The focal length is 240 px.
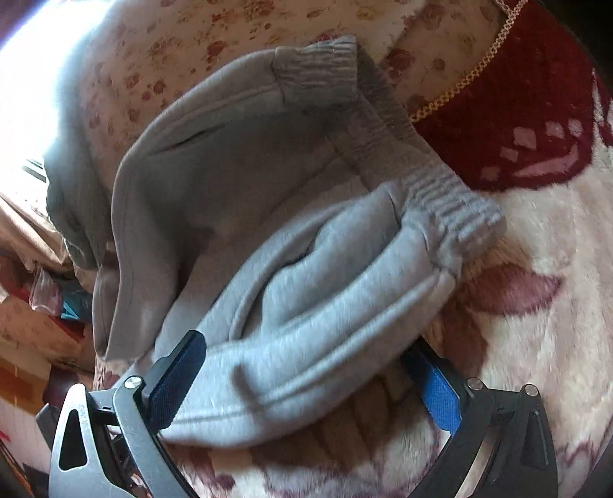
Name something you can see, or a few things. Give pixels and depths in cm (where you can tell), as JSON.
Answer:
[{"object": "darker grey garment", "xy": [72, 191]}, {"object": "elastic waistband", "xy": [448, 207], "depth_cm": 9.2}]

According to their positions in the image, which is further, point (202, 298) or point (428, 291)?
point (202, 298)

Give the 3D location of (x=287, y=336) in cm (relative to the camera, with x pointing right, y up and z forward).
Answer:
(-0.7, -3.1, 9.8)

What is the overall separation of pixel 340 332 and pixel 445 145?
0.564ft

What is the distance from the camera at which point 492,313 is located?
8.3cm

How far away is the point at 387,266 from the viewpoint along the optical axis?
86mm

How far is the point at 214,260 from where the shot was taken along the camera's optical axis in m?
0.244

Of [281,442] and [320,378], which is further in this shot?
[281,442]

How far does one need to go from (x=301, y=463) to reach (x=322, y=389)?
6.7 centimetres

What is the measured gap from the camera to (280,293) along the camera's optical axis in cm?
11.0

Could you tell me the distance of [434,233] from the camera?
0.085m

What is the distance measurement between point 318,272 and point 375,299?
0.100ft

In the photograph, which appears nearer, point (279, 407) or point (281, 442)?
point (279, 407)

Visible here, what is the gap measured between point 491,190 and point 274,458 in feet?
0.731

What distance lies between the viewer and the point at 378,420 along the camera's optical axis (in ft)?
0.316

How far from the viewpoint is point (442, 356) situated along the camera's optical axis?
0.303ft

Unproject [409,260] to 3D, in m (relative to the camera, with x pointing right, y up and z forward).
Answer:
(0.040, 0.001, 0.083)

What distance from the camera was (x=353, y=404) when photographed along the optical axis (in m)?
0.108
